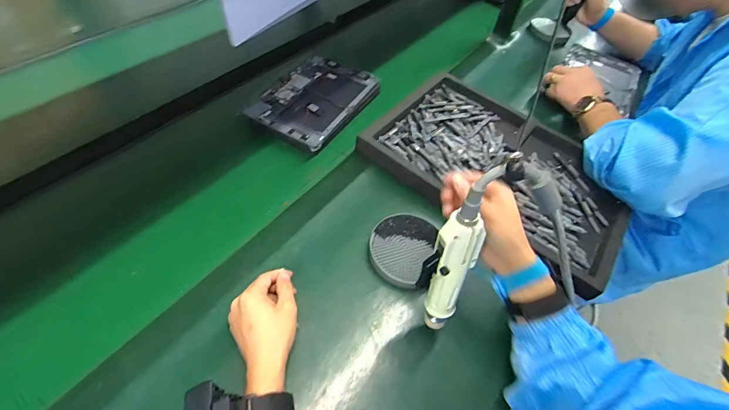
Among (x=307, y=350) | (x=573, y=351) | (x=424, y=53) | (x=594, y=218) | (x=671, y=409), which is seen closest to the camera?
(x=671, y=409)

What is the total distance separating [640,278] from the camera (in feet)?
2.712

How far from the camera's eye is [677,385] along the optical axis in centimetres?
30.2

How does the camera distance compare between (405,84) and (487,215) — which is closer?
(487,215)

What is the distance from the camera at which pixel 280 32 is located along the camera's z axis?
123.4 centimetres

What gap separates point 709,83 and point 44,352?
92.7cm

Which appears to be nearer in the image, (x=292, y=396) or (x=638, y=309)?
(x=292, y=396)

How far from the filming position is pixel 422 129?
0.670m

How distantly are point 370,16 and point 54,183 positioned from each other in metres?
1.644

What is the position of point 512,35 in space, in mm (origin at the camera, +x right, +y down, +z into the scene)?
(391, -447, 973)

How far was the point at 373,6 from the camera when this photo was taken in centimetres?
185.5

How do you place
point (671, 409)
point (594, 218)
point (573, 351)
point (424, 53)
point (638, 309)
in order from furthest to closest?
point (638, 309) > point (424, 53) > point (594, 218) > point (573, 351) > point (671, 409)

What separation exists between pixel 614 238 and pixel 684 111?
0.204m

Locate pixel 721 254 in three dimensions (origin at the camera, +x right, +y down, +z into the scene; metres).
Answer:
(0.743, 0.103, 0.767)

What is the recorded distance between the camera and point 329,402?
1.332 feet

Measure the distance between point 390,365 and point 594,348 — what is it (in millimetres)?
217

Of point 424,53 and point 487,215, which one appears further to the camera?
point 424,53

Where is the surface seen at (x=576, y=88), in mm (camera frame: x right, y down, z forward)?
(422, -231, 735)

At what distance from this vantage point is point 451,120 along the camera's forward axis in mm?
693

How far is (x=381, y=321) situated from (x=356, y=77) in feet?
1.690

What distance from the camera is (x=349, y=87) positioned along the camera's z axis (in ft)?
2.439

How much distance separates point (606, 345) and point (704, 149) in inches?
13.30

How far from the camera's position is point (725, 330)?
4.014ft
